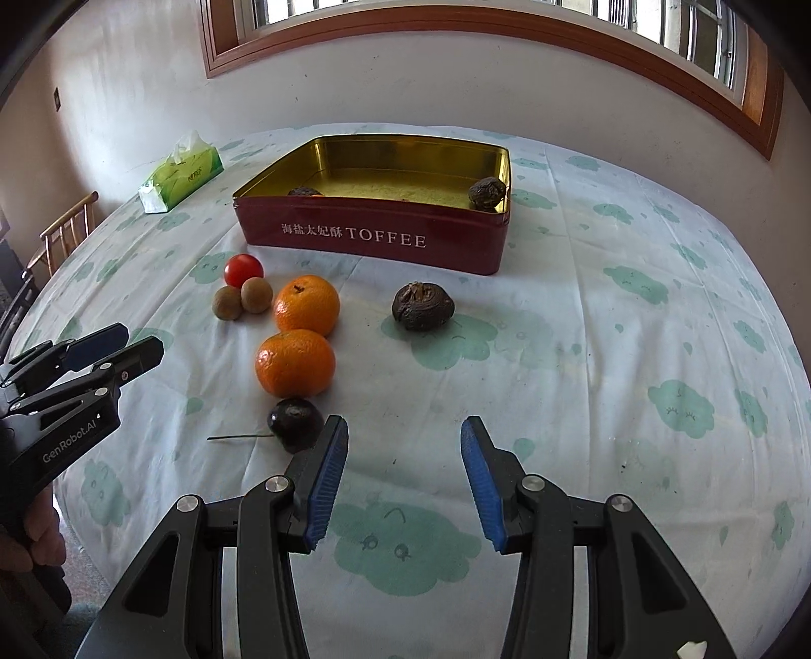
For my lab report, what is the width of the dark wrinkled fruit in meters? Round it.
Around 0.04 m, I'd say.

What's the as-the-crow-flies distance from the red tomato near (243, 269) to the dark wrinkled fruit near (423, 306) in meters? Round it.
Best guess: 0.13 m.

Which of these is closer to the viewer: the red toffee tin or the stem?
The stem sits closer.

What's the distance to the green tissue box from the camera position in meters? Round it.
It's about 0.34 m away.

